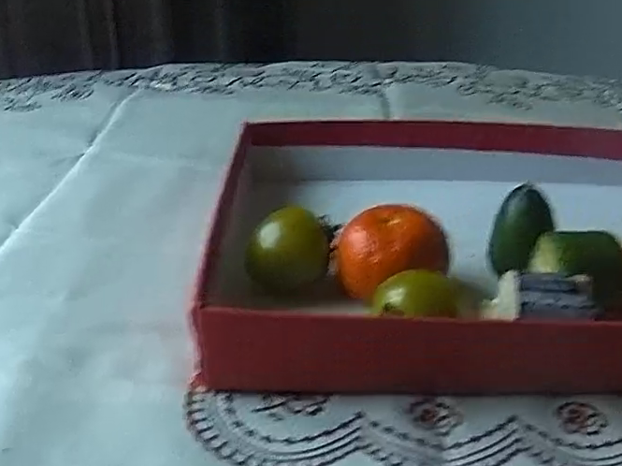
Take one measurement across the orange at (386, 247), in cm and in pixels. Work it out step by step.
True span ≈ 4.4 cm
Opposite edges: (335, 267), (439, 228)
Span in pixels = √((439 − 335)² + (267 − 228)²) = 111 px
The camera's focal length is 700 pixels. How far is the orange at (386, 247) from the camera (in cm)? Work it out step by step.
Depth = focal length × true span / span in pixels = 700 × 4.4 / 111 = 27.7 cm
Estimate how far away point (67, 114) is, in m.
0.504
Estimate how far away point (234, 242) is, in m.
0.309
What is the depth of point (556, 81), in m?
0.572
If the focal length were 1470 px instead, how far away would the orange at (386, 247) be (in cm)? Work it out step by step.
Depth = focal length × true span / span in pixels = 1470 × 4.4 / 111 = 58.3 cm
